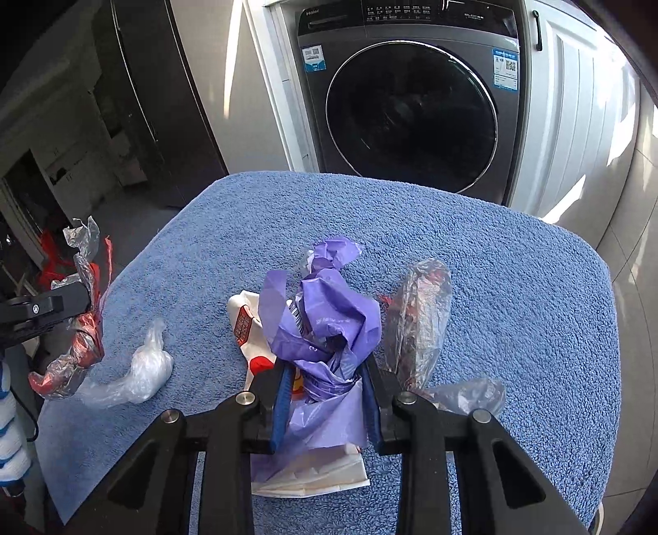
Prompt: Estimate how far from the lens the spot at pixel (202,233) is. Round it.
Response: 29 centimetres or so.

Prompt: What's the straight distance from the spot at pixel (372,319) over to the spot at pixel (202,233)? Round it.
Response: approx 27 centimetres

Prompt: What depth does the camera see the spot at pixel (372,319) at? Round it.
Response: 10 centimetres, roughly.

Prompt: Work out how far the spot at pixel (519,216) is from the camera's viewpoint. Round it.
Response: Approximately 21 centimetres.

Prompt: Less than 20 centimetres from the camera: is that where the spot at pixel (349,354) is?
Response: Yes

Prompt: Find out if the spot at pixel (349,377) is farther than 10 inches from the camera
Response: No

